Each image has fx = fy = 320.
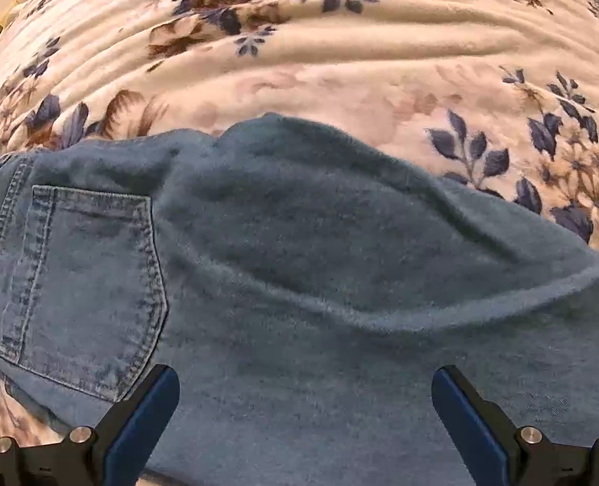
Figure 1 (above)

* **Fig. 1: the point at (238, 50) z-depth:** 21.0 cm
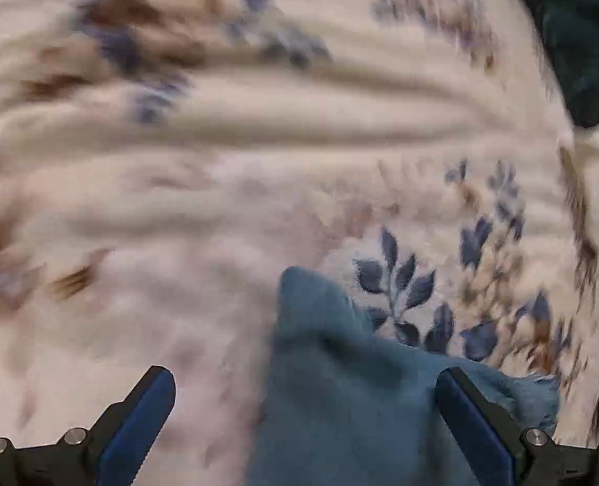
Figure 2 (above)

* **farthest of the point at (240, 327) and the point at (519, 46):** the point at (519, 46)
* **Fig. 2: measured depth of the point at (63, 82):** 12.3 cm
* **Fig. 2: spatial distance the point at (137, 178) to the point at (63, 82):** 7.9 cm
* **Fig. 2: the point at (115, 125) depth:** 13.4 cm
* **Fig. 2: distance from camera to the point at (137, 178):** 13.8 cm
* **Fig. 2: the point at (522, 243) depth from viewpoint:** 25.1 cm
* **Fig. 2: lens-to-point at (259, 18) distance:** 17.1 cm
